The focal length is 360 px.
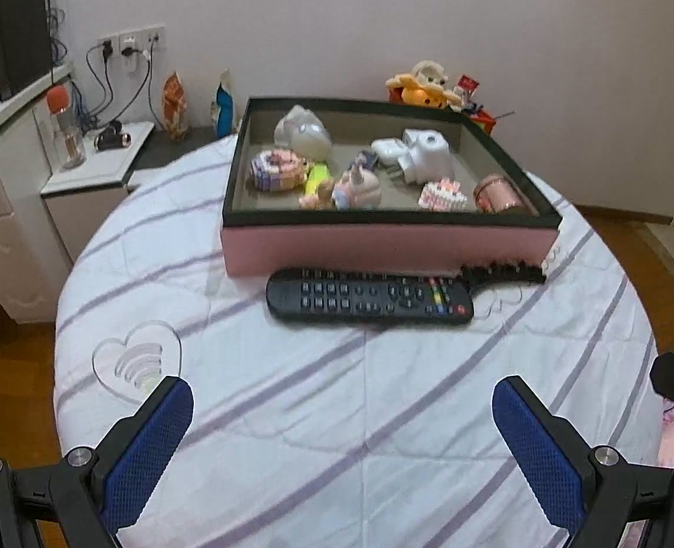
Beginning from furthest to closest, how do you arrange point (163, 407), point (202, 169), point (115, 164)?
1. point (115, 164)
2. point (202, 169)
3. point (163, 407)

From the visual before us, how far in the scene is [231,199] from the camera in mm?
253

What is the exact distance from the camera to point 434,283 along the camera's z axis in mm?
265

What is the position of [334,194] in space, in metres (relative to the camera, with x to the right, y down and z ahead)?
(-0.002, -0.062, 0.279)

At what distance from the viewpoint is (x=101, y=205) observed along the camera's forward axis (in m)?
0.86

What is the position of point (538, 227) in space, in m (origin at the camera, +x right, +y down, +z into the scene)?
(0.170, -0.039, 0.271)

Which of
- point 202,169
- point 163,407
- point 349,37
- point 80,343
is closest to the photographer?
point 163,407

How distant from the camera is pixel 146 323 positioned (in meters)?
0.22

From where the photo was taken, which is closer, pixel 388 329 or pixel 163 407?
pixel 163 407

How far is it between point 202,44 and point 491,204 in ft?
3.54

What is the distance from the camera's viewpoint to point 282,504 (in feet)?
0.51

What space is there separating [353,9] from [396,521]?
1.25 metres

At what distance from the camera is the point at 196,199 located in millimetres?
322

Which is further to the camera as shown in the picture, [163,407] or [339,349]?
[339,349]

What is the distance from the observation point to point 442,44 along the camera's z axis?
105.5cm

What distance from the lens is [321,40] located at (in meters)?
1.00

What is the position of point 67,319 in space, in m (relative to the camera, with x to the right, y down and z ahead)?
(-0.202, 0.034, 0.214)

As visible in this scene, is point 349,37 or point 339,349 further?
point 349,37

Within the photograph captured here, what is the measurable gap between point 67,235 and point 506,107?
169.0cm

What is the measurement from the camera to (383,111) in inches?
16.26

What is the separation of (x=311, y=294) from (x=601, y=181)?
2.15 meters

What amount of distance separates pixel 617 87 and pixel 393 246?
1.87 m

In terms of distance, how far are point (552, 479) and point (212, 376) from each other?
0.615ft
